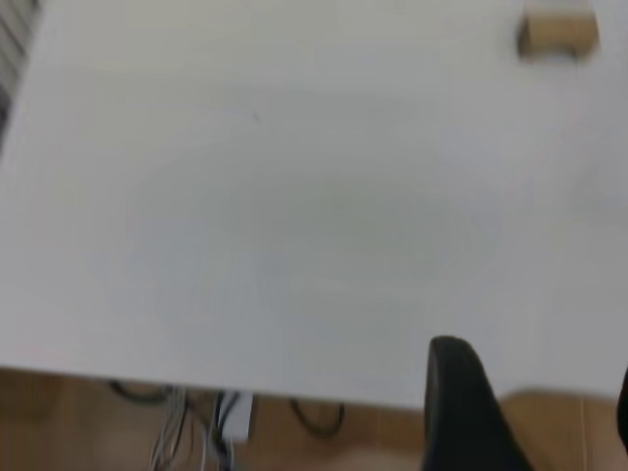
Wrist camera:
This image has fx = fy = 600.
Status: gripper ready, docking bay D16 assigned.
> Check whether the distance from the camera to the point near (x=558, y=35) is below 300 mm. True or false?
False
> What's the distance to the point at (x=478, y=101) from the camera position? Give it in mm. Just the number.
532
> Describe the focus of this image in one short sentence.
The image is blurry throughout.
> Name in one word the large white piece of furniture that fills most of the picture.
Table
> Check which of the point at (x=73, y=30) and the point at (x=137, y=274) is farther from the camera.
point at (x=73, y=30)
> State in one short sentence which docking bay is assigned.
The assigned docking bay is D16.
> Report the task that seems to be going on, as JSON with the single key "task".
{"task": "unclear, possibly moving toward the small brown object"}
